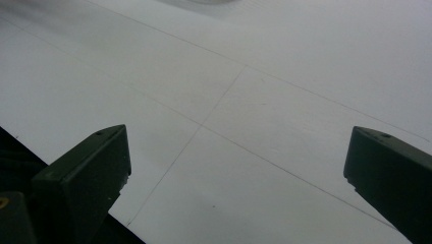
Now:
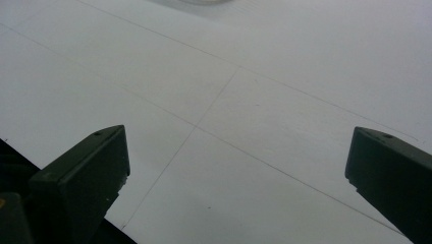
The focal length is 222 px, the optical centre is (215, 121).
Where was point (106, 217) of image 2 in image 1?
[111, 214]
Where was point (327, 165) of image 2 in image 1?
[333, 165]
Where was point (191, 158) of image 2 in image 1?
[195, 156]
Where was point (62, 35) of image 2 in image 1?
[71, 34]
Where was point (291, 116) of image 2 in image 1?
[297, 115]
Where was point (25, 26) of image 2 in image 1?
[36, 27]
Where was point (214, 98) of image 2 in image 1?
[219, 97]
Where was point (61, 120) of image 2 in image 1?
[69, 118]
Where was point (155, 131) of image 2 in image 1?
[160, 130]
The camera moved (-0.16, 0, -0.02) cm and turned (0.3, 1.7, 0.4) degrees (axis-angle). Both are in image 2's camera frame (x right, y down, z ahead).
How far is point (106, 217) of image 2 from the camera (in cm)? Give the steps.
Match in image 1: (111, 214)
Lens distortion: small
Corrected for the turn = (111, 214) rotated by (-0.3, -1.7, -0.4) degrees = (103, 217)
Shift in x = 103 - 106 = -3 px, too small to triangulate
Depth ≈ 18.0 cm
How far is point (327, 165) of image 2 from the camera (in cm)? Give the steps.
Match in image 1: (333, 165)
Lens distortion: small
Corrected for the turn = (333, 165) rotated by (-0.3, -1.7, -0.4) degrees = (325, 165)
Shift in x = 325 - 327 = -2 px, too small to triangulate
Depth ≈ 19.7 cm
